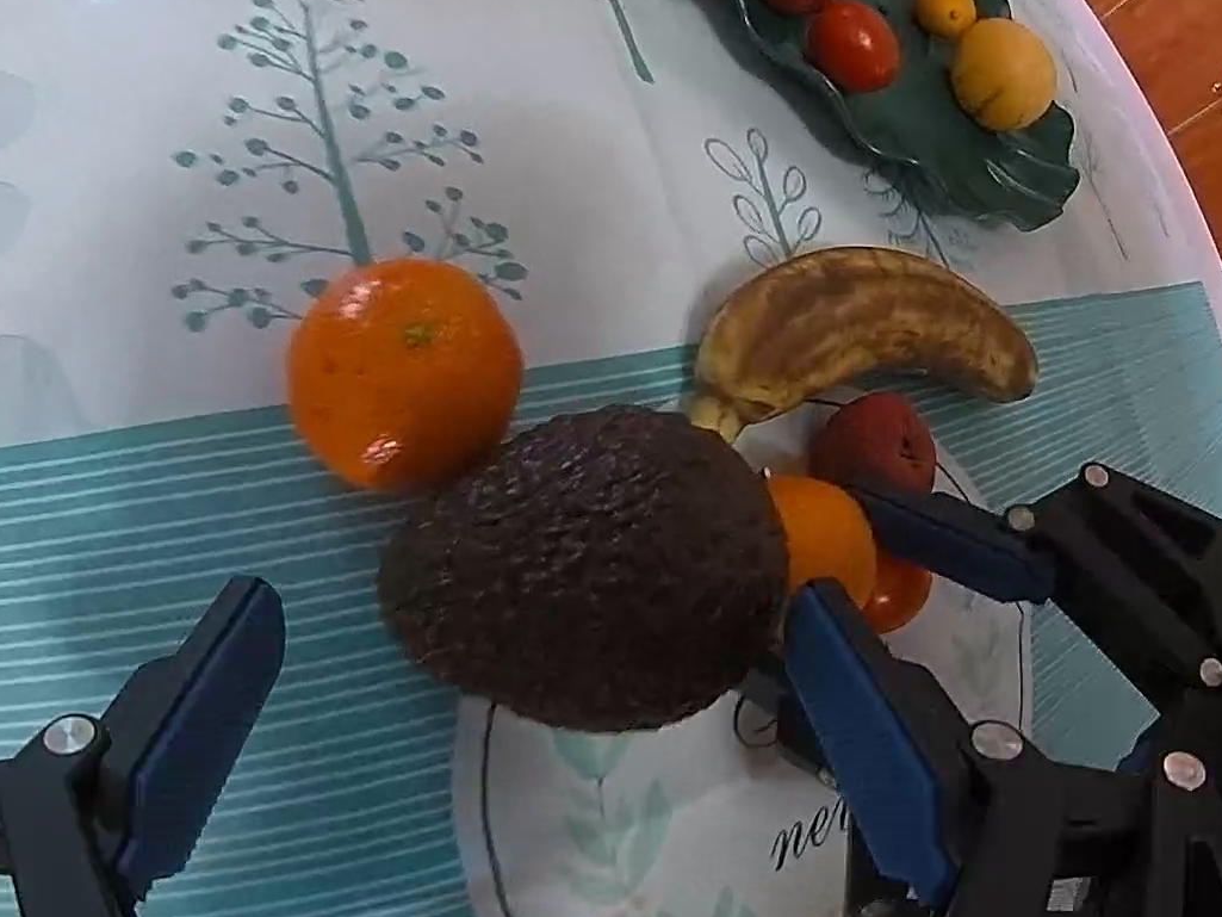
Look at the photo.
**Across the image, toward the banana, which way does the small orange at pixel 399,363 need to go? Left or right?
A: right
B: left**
A

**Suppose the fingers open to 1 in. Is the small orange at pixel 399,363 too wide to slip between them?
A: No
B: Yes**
B

